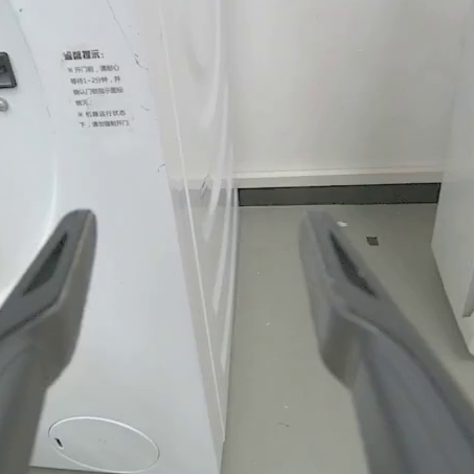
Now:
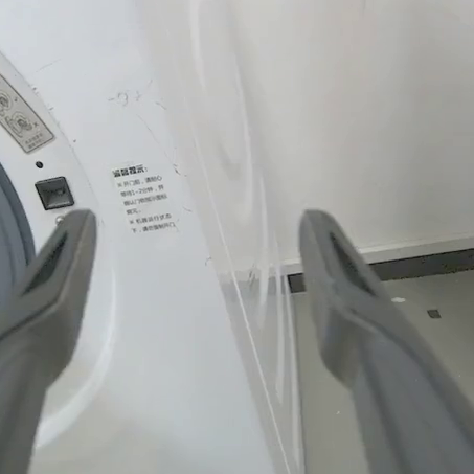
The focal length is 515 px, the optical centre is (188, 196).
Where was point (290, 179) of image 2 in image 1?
[254, 86]
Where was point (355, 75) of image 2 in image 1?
out of view
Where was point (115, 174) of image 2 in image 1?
[66, 56]
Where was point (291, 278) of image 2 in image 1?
[241, 192]
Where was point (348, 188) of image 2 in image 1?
[313, 108]
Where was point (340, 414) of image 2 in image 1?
[271, 326]
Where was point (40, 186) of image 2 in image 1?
out of view
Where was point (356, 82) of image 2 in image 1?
out of view
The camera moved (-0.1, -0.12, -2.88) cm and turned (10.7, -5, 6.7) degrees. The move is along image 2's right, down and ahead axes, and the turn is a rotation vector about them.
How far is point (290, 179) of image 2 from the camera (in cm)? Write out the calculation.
Same point in image 1: (254, 86)
Lens distortion: small
With the camera's turn undone = (254, 86) rotated by (-10.7, 5, -6.7) degrees = (291, 173)
Shift in y = 173 - 179 = -6 px, too small to triangulate
Estimated depth ≈ 85.5 cm
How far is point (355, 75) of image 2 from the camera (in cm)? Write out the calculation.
Same point in image 1: out of view, so can't triangulate
Estimated depth ≈ 76.5 cm
